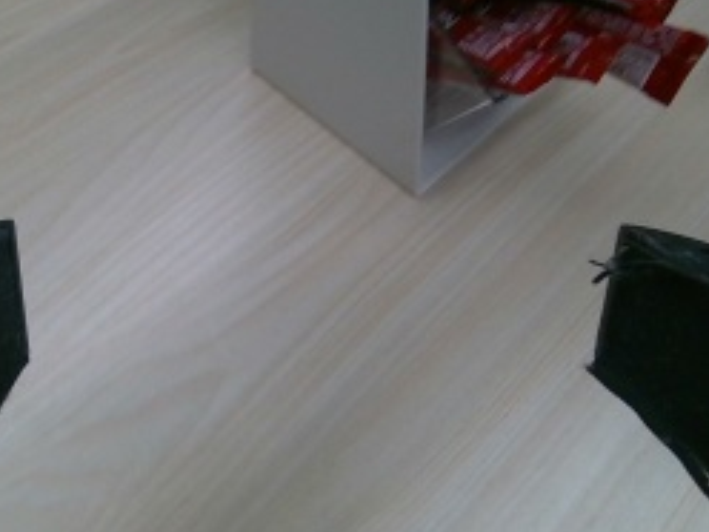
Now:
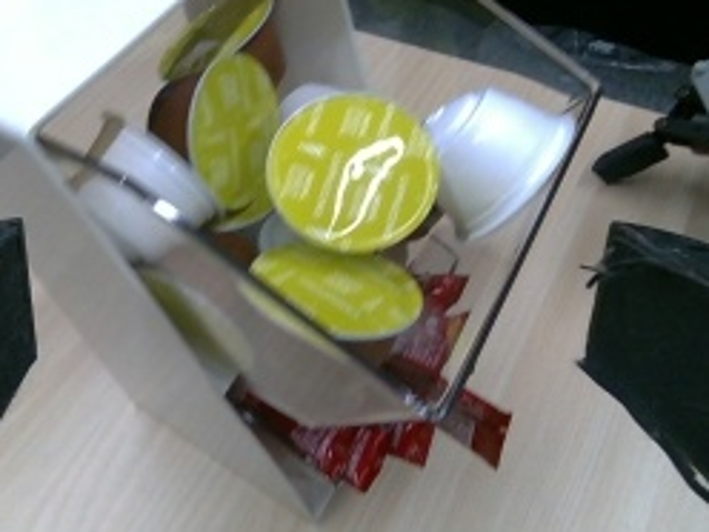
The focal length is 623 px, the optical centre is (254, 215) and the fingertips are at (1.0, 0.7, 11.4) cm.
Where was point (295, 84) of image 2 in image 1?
out of view
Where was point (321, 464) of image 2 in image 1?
[487, 69]
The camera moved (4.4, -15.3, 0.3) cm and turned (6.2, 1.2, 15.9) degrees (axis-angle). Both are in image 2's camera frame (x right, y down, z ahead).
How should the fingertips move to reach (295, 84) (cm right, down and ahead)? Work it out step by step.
Match in image 1: out of view, so can't triangulate
Depth ≈ 26.3 cm
Right of the camera = (x - centre x) * depth / focal length = (295 - 254) * 26.3 / 623 = 1.7 cm
Down from the camera = (y - centre y) * depth / focal length = (84 - 215) * 26.3 / 623 = -5.5 cm
From the fingertips = (right, down, depth) - fingertips = (1.7, -5.5, 26.3) - (1.0, 0.7, 11.4) = (0.7, -6.2, 14.9) cm
Would closing now pinch that exact spot? no
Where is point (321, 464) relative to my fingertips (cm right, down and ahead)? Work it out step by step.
Match in image 1: (487, 69)
Lens distortion: small
Corrected for the turn = (487, 69) rotated by (-6.2, -1.2, -15.9) degrees = (429, 84)
Disparity in y = 84 - 464 = -380 px
Pixels from centre = 84 - 215 = -131 px
Depth = (focal length * move down - pixels from centre * move ahead) / disparity = (623 * (-15.3) - (-131) * 0.3) / (-380) = (-9531.9 - (-39.3)) / (-380) = -9492.6 / (-380) = 25.0 cm
Right of the camera = (x - centre x) * depth / focal length = (321 - 254) * 25.0 / 623 = 2.7 cm
Down from the camera = (y - centre y) * depth / focal length = (464 - 215) * 25.0 / 623 = 10.0 cm
From the fingertips = (right, down, depth) - fingertips = (2.7, 10.0, 25.0) - (1.0, 0.7, 11.4) = (1.7, 9.3, 13.6) cm
Would closing now pinch that exact spot? no
